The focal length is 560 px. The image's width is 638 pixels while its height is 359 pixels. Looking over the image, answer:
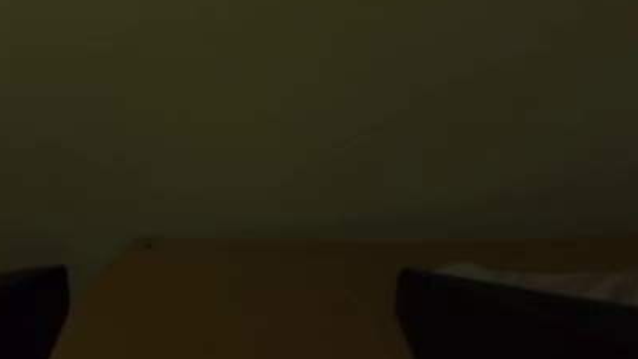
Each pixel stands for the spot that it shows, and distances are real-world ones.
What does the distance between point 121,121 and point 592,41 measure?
0.52m

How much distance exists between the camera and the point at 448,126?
1.854ft

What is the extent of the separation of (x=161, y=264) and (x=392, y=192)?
0.25 meters

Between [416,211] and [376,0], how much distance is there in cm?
22.3

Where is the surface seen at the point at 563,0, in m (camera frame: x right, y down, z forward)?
(0.263, -0.180, 0.526)

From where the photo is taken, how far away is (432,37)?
54.2cm

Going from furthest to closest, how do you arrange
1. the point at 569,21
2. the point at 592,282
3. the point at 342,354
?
the point at 569,21 → the point at 592,282 → the point at 342,354

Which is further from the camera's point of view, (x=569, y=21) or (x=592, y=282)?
(x=569, y=21)

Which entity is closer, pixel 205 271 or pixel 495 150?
pixel 205 271

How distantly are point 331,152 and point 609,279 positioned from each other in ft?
1.00

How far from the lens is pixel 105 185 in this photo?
1.951 ft

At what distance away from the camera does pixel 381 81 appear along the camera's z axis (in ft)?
1.82

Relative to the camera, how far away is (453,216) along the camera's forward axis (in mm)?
590

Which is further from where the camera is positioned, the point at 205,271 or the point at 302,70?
the point at 302,70

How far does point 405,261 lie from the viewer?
49.5cm

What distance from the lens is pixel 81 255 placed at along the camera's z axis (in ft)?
2.03

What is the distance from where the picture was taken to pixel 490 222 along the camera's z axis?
0.59 m

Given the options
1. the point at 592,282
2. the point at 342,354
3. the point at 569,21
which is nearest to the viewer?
the point at 342,354

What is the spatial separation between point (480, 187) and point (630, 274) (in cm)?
19.5

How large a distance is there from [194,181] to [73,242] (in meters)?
0.17

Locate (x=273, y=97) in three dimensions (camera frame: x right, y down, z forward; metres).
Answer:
(-0.046, -0.084, 0.562)

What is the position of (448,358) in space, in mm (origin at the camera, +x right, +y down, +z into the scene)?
(23, 31, 93)

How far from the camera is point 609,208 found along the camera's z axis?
0.58 m
